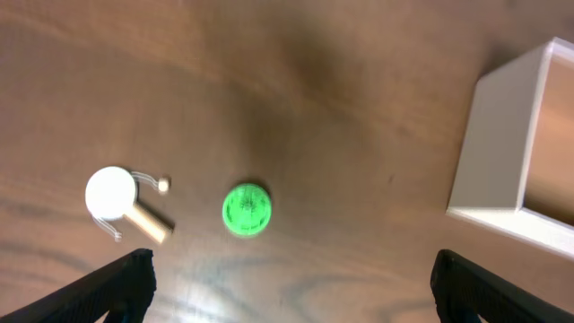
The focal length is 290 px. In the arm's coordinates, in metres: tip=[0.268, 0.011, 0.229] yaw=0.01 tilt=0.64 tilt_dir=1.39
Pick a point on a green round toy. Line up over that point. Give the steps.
Green round toy: at (246, 212)
Where the gripper would land: (257, 229)
Gap right in the picture ≈ -0.013 m
Gap up in the picture ≈ 0.018 m
Picture right, in the arm's axes = (cos(yaw), sin(yaw)) = (cos(0.01), sin(0.01)) = (1.000, 0.010)
Picture up, in the arm's axes = (-sin(yaw), cos(yaw)) = (-0.010, 1.000)
Move = gap right × picture right + gap up × picture up = -0.013 × (1.000, 0.010) + 0.018 × (-0.010, 1.000) = (-0.013, 0.018) m
New position = tip + move = (0.268, 0.011) + (-0.013, 0.018) = (0.255, 0.029) m
Distance to move = √((-0.013)² + 0.018²) = 0.022 m
Already lined up (within 0.02 m)? 0.022 ≥ 0.02, so no
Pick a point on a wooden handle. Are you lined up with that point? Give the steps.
Wooden handle: at (138, 215)
Where the gripper would land: (257, 229)
Gap right in the picture ≈ -0.125 m
Gap up in the picture ≈ 0.012 m
Picture right, in the arm's axes = (cos(yaw), sin(yaw)) = (cos(0.01), sin(0.01)) = (1.000, 0.010)
Picture up, in the arm's axes = (-sin(yaw), cos(yaw)) = (-0.010, 1.000)
Move = gap right × picture right + gap up × picture up = -0.125 × (1.000, 0.010) + 0.012 × (-0.010, 1.000) = (-0.125, 0.011) m
New position = tip + move = (0.268, 0.011) + (-0.125, 0.011) = (0.143, 0.022) m
Distance to move = √((-0.125)² + 0.011²) = 0.125 m
Lined up (within 0.02 m)? 0.125 ≥ 0.02, so no
